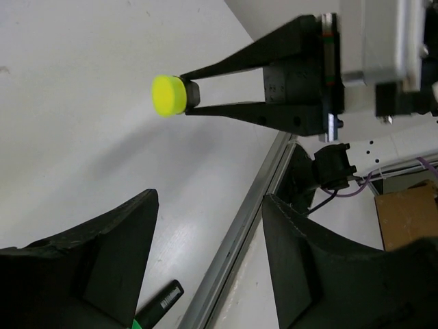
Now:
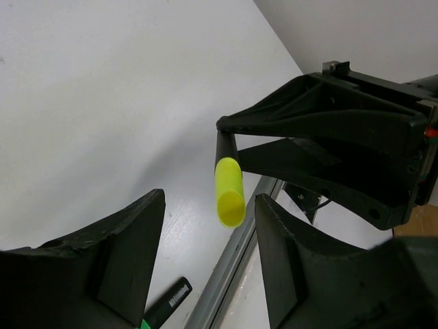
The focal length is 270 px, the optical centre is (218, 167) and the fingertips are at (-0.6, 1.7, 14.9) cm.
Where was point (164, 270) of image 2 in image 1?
[156, 272]
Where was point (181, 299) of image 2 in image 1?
[172, 301]
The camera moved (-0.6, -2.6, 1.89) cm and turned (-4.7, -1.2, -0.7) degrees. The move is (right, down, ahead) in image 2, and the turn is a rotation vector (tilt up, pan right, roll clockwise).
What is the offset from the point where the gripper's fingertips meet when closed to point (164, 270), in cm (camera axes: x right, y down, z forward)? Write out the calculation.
Match in image 1: (156, 272)
Lens distortion: small
With the camera's turn undone = (156, 272) rotated by (4.7, 1.2, 0.7) degrees = (162, 246)
Shift in y = 246 − 270 = -24 px
Pixels from centre = 246 − 167 = 79 px
Depth = (focal length × move down − pixels from centre × move ahead) / shift = (270 × (-2.6) − 79 × 1.89) / (-24) = (-702 − 149.31) / (-24) = -851.31 / (-24) = 35.5 cm
Right of the camera ≈ -7.2 cm
Down from the camera ≈ 13.7 cm
From the fingertips = (right, down, depth) − fingertips = (-7.2, 13.7, 35.5) − (-0.6, 1.7, 14.9) = (-6.6, 12.0, 20.6) cm
Between the fingers? no
